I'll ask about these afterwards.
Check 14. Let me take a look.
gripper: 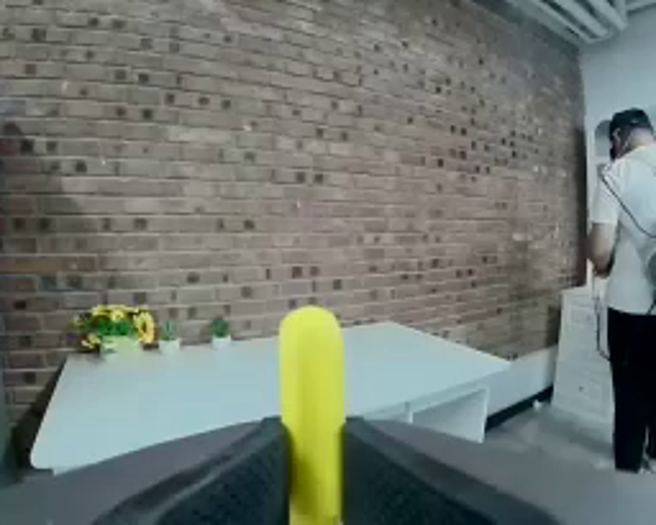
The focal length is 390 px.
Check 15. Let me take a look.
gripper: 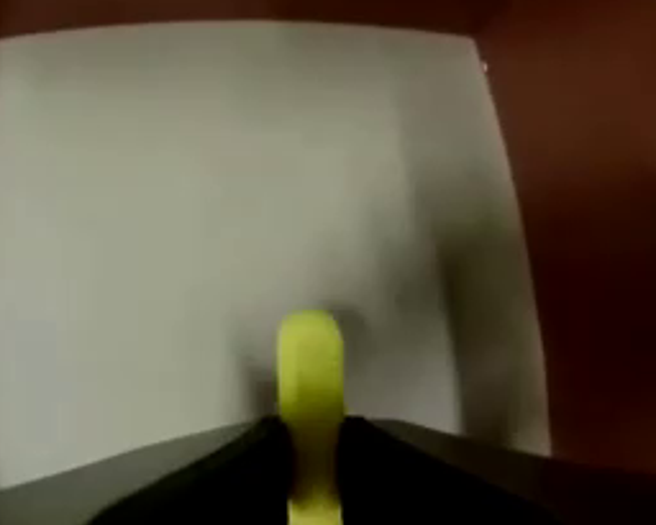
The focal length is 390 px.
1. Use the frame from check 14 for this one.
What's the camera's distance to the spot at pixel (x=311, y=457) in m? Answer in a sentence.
The estimated depth of the spot at pixel (x=311, y=457) from the camera is 0.10 metres.
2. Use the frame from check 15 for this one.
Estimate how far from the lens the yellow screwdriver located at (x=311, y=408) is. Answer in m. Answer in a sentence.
The yellow screwdriver located at (x=311, y=408) appears at a camera distance of 0.10 metres.
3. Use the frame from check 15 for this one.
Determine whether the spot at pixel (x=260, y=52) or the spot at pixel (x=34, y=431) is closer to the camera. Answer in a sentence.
In the depth comparison of the spot at pixel (x=260, y=52) and the spot at pixel (x=34, y=431), the closer one is the spot at pixel (x=34, y=431).
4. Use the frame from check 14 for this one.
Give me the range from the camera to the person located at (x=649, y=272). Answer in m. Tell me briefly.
The person located at (x=649, y=272) sits 1.17 metres from the camera.
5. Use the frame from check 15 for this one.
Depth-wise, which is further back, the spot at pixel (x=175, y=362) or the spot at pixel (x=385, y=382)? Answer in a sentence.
Looking at the spot at pixel (x=175, y=362) and the spot at pixel (x=385, y=382), the one further back is the spot at pixel (x=385, y=382).
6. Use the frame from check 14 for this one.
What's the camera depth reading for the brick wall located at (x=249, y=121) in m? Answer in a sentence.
In camera coordinates, the brick wall located at (x=249, y=121) has a depth of 1.24 metres.
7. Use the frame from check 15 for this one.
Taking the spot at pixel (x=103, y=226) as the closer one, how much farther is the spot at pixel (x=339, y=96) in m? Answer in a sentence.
The depth of the spot at pixel (x=339, y=96) minus the depth of the spot at pixel (x=103, y=226) comes out to 0.03 metres.
